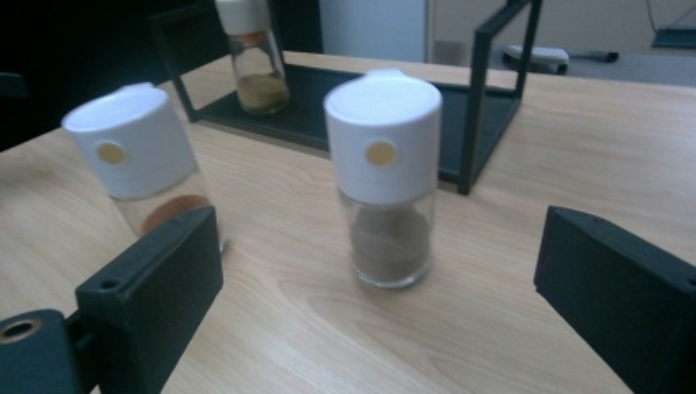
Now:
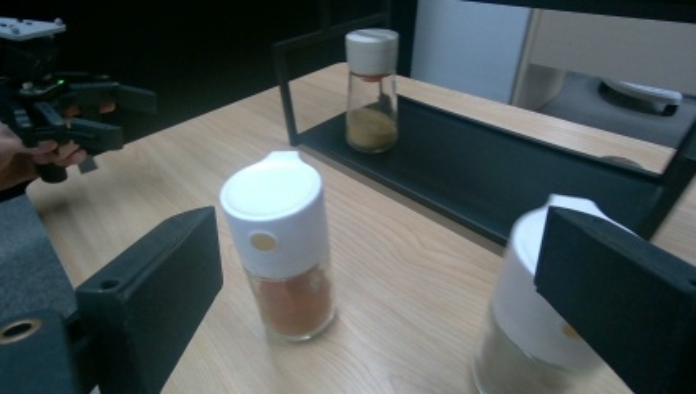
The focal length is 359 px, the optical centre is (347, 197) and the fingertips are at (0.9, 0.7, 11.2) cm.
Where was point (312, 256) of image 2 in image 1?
[175, 168]
